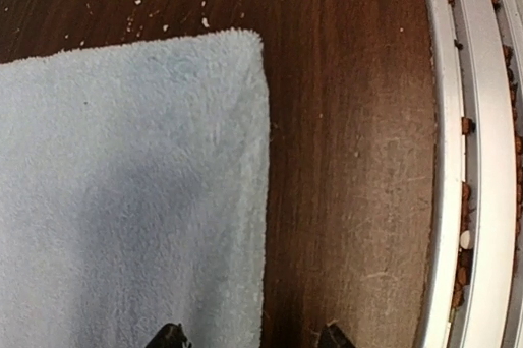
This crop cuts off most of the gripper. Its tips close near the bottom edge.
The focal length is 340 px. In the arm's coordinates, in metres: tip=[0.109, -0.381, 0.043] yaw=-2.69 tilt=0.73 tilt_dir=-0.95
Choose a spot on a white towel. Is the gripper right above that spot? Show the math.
White towel: pixel (89, 187)
Going straight down, the gripper lands at: (261, 324)
Error right in the picture ~ -0.078 m
Error up in the picture ~ 0.055 m
Picture right, in the arm's axes = (cos(yaw), sin(yaw)) = (cos(-2.69), sin(-2.69)) = (-0.900, -0.436)
Picture up, in the arm's axes = (-sin(yaw), cos(yaw)) = (0.436, -0.900)
Move = error right * picture right + error up * picture up = -0.078 * (-0.900, -0.436) + 0.055 * (0.436, -0.900) = (0.094, -0.015) m
Target = tip + move = (0.109, -0.381) + (0.094, -0.015) = (0.203, -0.396) m
Distance to move = sqrt(0.094**2 + (-0.015)**2) = 0.095 m
Lined up (within 0.02 m)? 0.095 >= 0.02, so no
